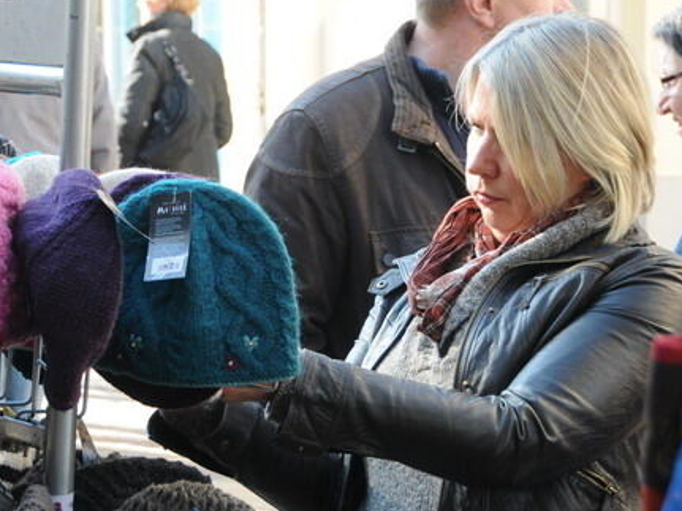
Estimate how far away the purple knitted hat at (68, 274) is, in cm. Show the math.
Opposite edges: (49, 186), (78, 405)
True size: about 24.9 cm
Apparent size = sqrt((78 - 49)^2 + (405 - 186)^2) = 221 px
Focal length: about 1760 px
Distance from the camera = focal length * true size / apparent size = 1760 * 24.9 / 221 = 198.3 cm
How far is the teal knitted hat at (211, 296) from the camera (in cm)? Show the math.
Opposite edges: (198, 178), (198, 391)
True size: about 24.8 cm
Apparent size = 391 - 178 = 213 px
Distance from the camera = focal length * true size / apparent size = 1760 * 24.8 / 213 = 204.9 cm
